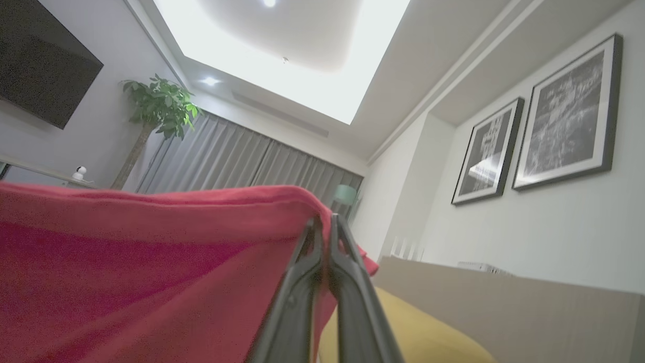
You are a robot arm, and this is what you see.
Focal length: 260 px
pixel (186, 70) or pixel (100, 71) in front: pixel (100, 71)
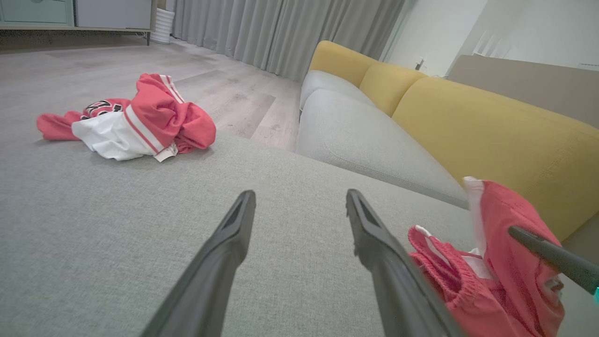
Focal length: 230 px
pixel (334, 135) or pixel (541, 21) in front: pixel (334, 135)
